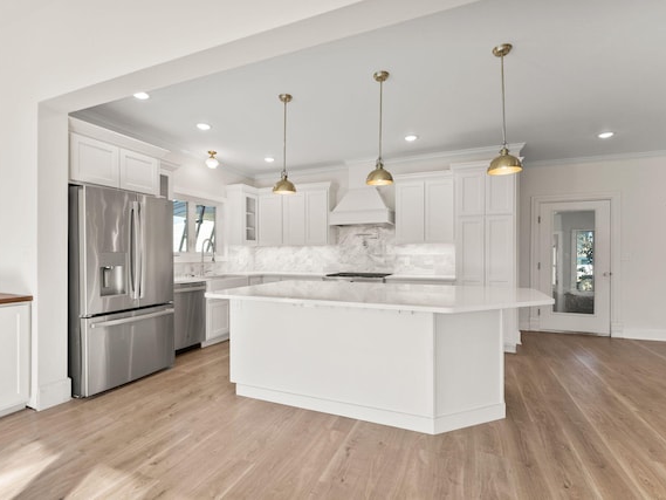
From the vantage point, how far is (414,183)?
16.7ft

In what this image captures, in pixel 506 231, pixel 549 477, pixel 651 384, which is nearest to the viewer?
pixel 549 477

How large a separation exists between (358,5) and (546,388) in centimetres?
347

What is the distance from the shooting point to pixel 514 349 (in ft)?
14.9

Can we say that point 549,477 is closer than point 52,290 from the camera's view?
Yes

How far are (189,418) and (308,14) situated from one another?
8.89 ft

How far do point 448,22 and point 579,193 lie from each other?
14.8ft

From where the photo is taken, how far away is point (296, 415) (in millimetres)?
2718

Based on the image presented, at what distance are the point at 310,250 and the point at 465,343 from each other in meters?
3.90

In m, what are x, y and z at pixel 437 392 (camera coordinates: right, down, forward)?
(0.72, 0.99, 2.48)

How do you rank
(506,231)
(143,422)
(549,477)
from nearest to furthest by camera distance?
(549,477) → (143,422) → (506,231)

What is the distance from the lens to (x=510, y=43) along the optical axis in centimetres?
252

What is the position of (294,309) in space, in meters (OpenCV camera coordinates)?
(-0.32, 0.49, 2.92)

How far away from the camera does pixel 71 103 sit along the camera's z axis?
268 centimetres

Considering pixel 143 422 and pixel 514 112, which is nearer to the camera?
pixel 143 422

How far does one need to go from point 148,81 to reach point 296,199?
11.9ft

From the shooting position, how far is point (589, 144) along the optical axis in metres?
4.87

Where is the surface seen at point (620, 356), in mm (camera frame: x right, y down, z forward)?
(3457, 1282, 4397)

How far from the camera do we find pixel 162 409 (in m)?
2.75

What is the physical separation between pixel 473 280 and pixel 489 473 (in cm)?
308

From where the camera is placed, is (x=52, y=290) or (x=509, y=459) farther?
(x=52, y=290)

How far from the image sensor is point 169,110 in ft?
11.9

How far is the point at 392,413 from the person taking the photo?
2578 millimetres
